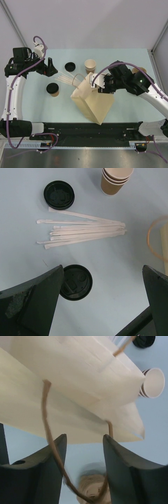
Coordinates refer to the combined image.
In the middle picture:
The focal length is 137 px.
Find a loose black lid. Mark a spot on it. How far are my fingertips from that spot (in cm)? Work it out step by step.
Where the fingertips would meet: at (102, 269), depth ≈ 14.9 cm
Loose black lid: at (59, 195), depth ≈ 43.5 cm
Ahead = object depth − fingertip depth = 43.5 − 14.9 = 28.6 cm
Right of the fingertips ≈ -14.1 cm
Down from the fingertips ≈ -20.3 cm
Straight-line distance = √(ahead² + right² + down²) = √(28.6² + (-14.1)² + (-20.3)²) = 37.8 cm
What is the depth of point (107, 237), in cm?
45.9
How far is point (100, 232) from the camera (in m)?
0.45
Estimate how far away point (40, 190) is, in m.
0.44
